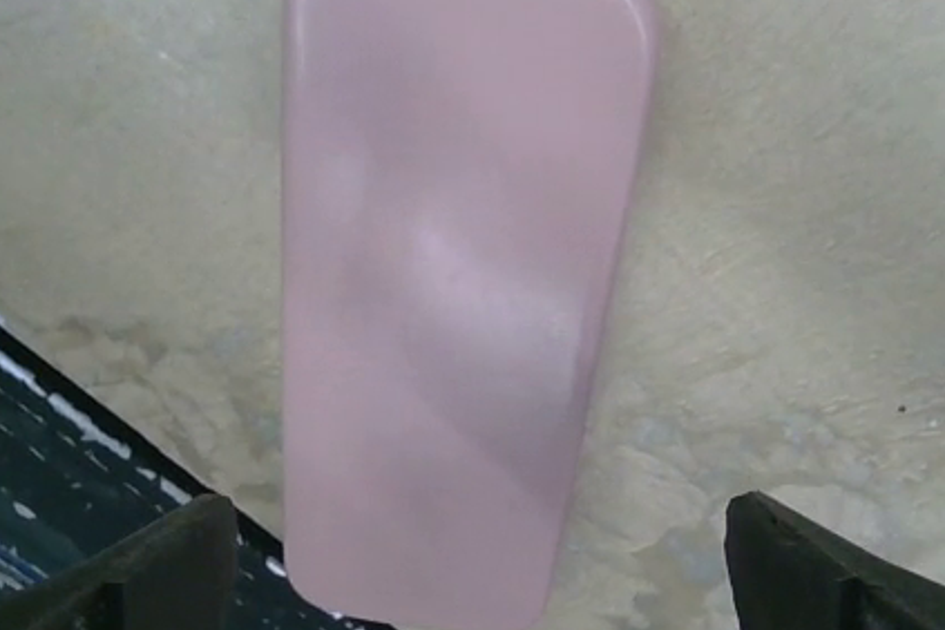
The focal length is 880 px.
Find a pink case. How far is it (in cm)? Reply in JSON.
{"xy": [468, 74], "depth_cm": 16.3}
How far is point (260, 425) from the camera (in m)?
0.24
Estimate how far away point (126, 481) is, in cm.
25.0
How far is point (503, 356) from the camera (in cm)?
19.0
